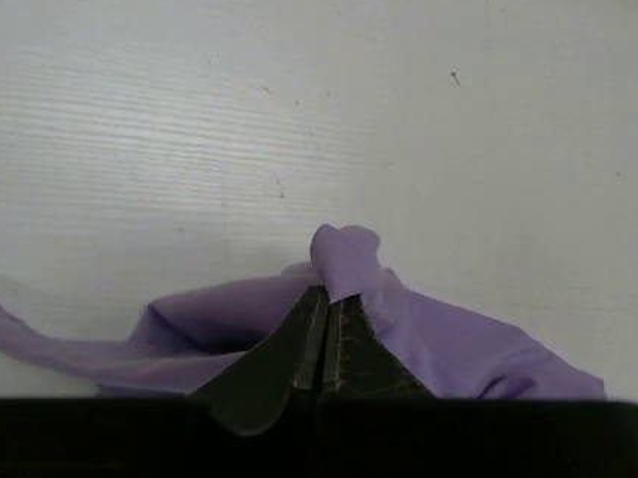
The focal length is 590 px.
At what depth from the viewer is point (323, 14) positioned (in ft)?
1.137

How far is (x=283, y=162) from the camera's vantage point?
0.335 meters

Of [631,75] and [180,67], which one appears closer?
[180,67]

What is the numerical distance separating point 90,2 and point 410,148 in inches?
7.64

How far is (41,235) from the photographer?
0.964 ft

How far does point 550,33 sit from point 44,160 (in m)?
0.334

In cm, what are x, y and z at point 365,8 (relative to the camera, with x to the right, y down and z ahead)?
(2.9, -14.1, 35.5)

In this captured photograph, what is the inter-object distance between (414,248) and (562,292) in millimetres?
120

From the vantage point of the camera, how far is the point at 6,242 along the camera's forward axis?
0.948ft

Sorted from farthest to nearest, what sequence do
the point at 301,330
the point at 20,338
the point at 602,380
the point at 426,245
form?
the point at 602,380
the point at 426,245
the point at 20,338
the point at 301,330

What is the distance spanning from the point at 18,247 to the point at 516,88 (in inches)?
12.40

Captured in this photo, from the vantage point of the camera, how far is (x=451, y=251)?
1.212 ft

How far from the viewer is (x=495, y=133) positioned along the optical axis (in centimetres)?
38.4

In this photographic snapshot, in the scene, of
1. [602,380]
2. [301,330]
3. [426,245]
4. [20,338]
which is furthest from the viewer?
[602,380]

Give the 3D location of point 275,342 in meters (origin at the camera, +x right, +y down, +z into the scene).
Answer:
(-0.008, 0.019, 0.106)

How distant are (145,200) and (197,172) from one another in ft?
0.102

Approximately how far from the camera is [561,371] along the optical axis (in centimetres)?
38.8

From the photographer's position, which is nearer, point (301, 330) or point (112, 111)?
point (301, 330)

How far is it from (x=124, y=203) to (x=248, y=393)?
24.5 centimetres

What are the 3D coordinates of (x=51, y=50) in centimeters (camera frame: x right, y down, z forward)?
(-13.3, -9.4, 29.8)

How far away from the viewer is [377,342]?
10.5 centimetres

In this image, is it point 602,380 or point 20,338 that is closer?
point 20,338

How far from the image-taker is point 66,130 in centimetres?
29.9
